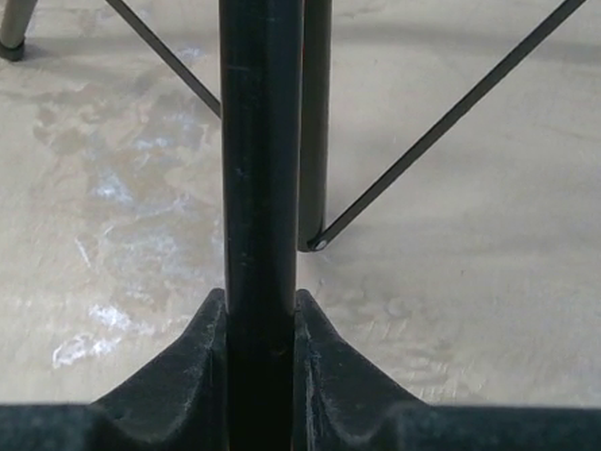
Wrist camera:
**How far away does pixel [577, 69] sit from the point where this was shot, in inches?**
about 13.5 inches

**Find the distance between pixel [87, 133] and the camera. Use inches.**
about 13.0 inches

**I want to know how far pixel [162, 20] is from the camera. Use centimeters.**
about 37.0 centimeters

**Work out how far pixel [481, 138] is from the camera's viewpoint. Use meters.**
about 0.322 meters

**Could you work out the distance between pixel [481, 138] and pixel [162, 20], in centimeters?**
about 20.8 centimeters

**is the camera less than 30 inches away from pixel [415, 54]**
yes

